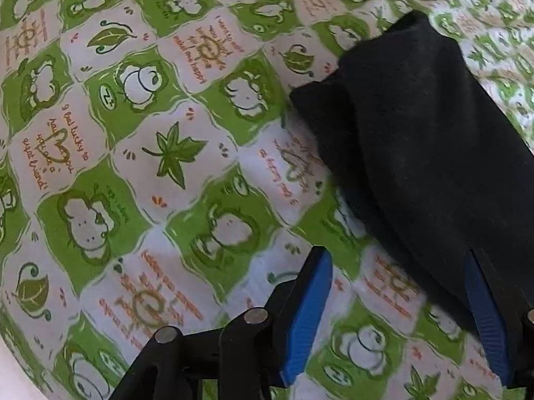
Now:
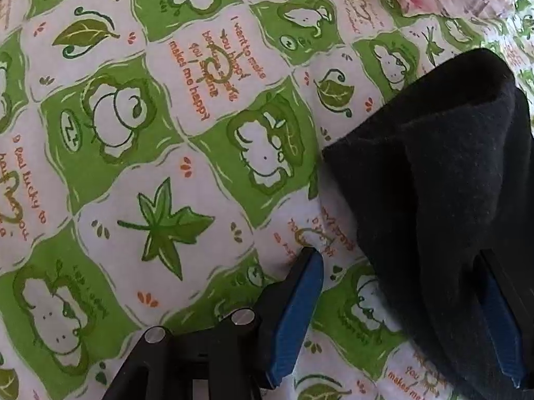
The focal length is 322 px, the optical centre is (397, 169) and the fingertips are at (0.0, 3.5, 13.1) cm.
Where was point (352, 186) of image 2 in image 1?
[310, 114]
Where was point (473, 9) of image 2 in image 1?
out of view
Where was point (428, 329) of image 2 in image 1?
[387, 229]
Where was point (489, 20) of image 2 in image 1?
out of view
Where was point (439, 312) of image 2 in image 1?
[394, 212]
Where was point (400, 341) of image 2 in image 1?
[366, 244]
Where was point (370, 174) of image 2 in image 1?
[326, 106]
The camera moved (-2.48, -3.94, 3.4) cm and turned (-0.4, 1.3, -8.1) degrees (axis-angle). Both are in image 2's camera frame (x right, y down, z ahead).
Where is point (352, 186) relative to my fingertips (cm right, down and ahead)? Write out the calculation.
In image 1: (310, 114)
Lens distortion: small
With the camera's turn undone = (310, 114) rotated by (0.4, -1.3, 8.1) degrees = (311, 99)
Shift in y = 99 - 186 = -87 px
Pixels from centre = 99 - 169 = -70 px
Depth = (focal length * move down - pixels from centre * move ahead) / shift = (322 * (-3.94) - (-70) * 3.4) / (-87) = (-1268.68 - (-238)) / (-87) = -1030.68 / (-87) = 11.8 cm
Right of the camera = (x - centre x) * depth / focal length = (352 - 397) * 11.8 / 322 = -1.6 cm
Down from the camera = (y - centre y) * depth / focal length = (186 - 169) * 11.8 / 322 = 0.6 cm
From the fingertips = (right, down, depth) - fingertips = (-1.6, 0.6, 11.8) - (0.0, 3.5, 13.1) = (-1.6, -2.9, -1.3) cm
Is that point where the fingertips would close? no
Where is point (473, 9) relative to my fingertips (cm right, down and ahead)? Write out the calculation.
In image 1: out of view, so can't triangulate
Depth by eye ≈ 27.2 cm
Right of the camera ≈ 7.2 cm
Down from the camera ≈ -15.2 cm
From the fingertips = (right, down, depth) - fingertips = (7.2, -15.2, 27.2) - (0.0, 3.5, 13.1) = (7.2, -18.7, 14.1) cm
Is that point where the fingertips would close? no
